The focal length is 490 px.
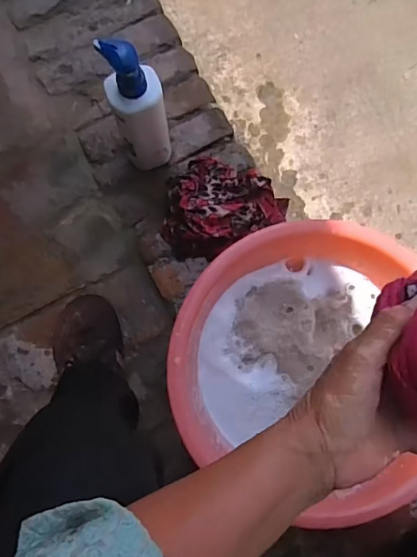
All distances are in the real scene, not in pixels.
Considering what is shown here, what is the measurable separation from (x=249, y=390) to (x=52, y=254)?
363 millimetres

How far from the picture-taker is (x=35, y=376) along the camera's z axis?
2.360ft

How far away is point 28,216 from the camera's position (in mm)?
764

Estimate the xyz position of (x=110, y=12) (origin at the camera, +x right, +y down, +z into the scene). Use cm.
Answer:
(-15.8, -43.2, 81.3)

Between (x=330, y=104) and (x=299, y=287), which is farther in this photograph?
(x=330, y=104)

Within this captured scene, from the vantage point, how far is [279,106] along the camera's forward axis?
2.866 feet

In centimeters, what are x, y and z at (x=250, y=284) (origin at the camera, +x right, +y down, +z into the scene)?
(5.9, 0.8, 68.3)

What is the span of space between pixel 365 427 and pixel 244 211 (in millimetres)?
469

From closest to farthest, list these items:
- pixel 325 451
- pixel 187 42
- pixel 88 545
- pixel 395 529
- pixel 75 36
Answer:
pixel 88 545 → pixel 325 451 → pixel 395 529 → pixel 75 36 → pixel 187 42

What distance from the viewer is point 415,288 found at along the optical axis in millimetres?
287

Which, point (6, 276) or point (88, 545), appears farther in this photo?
point (6, 276)

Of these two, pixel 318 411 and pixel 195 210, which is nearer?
pixel 318 411

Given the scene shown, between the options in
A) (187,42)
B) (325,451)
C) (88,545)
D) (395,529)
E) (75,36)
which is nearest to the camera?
(88,545)

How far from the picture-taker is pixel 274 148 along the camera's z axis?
86.2 cm

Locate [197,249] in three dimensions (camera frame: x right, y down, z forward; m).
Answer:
(-0.016, -0.044, 0.732)

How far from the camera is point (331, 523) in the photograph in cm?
57.3

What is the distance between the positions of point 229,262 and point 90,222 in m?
0.263

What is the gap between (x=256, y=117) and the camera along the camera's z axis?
0.870 m

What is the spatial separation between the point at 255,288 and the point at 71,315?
10.41 inches

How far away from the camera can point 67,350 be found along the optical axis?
689mm

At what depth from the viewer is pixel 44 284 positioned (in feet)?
2.450

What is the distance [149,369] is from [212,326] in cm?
12.4

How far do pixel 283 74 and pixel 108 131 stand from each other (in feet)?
1.110
